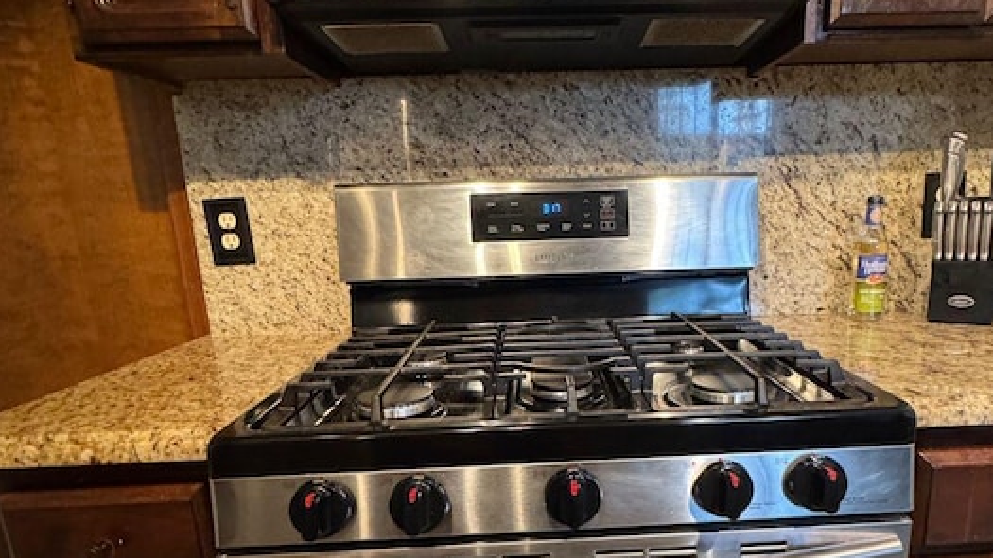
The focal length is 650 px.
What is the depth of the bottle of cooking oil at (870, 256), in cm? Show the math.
Edge pixels: (876, 194), (868, 317)
Physical span ~ 26.4 cm
Apparent span = sqrt((876 - 868)**2 + (317 - 194)**2) = 123 px
Depth = focal length * physical span / apparent span = 650 * 26.4 / 123 = 139.5 cm
